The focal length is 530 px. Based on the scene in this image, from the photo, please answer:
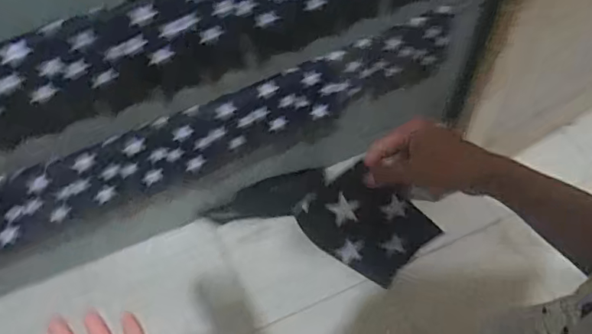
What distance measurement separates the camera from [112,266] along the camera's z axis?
149.5 centimetres

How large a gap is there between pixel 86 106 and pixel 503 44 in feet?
3.414

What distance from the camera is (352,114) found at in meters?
1.598

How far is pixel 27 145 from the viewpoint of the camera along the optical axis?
1.093 meters

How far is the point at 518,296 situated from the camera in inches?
58.38

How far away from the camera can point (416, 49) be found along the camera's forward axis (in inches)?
48.50

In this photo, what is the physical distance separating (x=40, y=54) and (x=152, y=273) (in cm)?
79.1

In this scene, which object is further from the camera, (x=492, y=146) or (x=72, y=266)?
(x=492, y=146)

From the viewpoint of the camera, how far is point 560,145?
69.58 inches

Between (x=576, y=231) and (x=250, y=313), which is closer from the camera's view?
(x=576, y=231)

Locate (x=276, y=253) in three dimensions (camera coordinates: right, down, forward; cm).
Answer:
(-5.7, 25.1, 153.4)

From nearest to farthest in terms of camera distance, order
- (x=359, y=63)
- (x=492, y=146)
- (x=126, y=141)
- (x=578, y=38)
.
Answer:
(x=126, y=141) → (x=359, y=63) → (x=578, y=38) → (x=492, y=146)

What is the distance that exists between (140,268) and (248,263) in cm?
30.5

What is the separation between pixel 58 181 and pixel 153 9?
42.8 centimetres

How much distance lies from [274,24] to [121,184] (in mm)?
471

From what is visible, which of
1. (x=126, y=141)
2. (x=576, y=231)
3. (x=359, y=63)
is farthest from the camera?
(x=359, y=63)

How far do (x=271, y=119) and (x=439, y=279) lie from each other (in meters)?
0.722

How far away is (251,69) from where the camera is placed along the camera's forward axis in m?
1.169

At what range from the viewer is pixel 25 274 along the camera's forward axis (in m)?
1.473

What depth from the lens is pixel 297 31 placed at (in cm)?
109.4

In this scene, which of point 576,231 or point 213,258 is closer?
point 576,231

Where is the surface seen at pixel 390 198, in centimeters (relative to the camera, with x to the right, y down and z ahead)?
(10.1, 3.4, 56.3)

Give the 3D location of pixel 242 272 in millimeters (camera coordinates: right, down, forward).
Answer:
(-153, 302, 1512)
